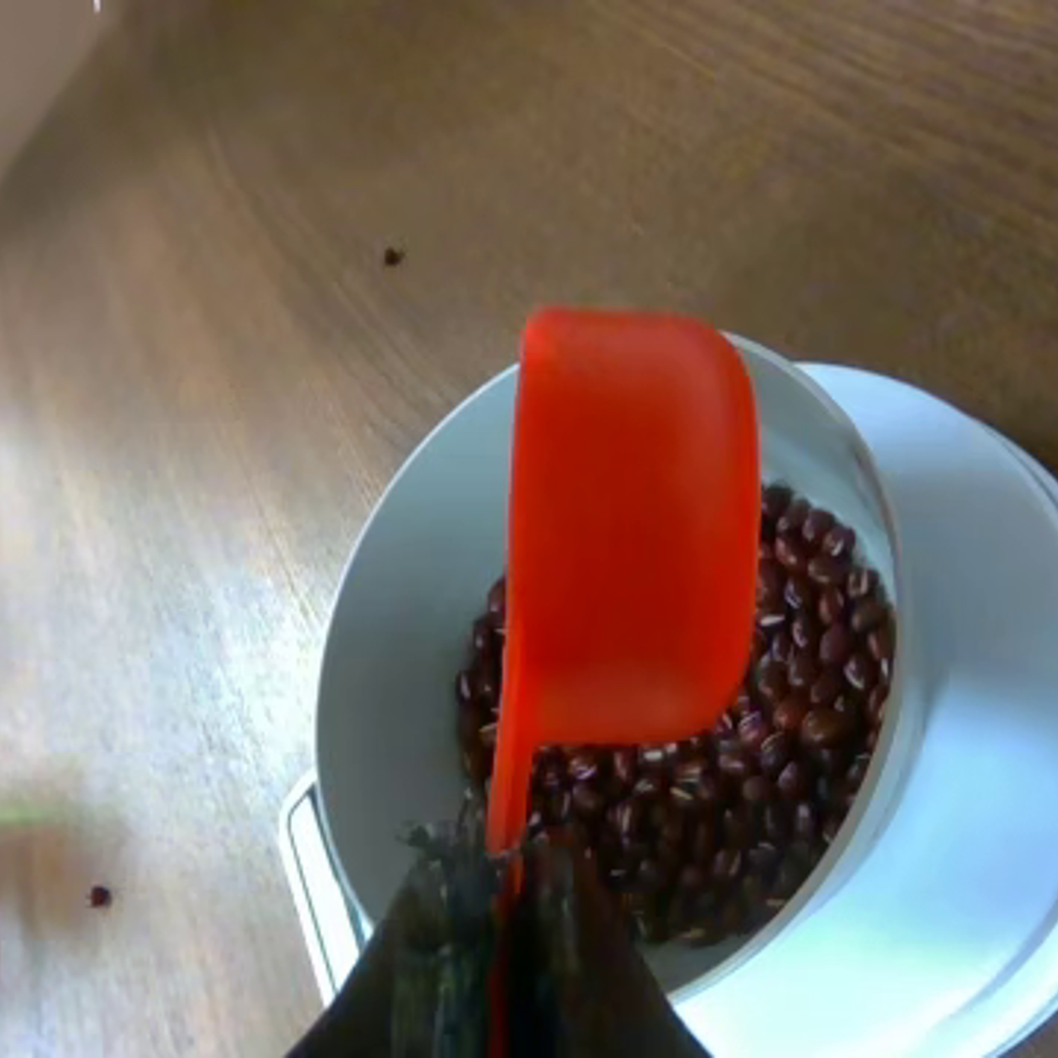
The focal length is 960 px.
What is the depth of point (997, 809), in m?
0.15
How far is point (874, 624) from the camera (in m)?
0.17
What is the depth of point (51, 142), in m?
0.76
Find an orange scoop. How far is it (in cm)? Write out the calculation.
Position in the image: (633, 515)
Endpoints: (507, 578), (750, 594)
Span in the image = sqrt((750 - 507)^2 + (594 - 578)^2) = 244 px
Physical span: about 2.5 cm
Distance from the camera = focal length * physical span / span in the image = 960 * 2.5 / 244 = 9.8 cm
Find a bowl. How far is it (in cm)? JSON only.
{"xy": [430, 545], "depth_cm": 20.9}
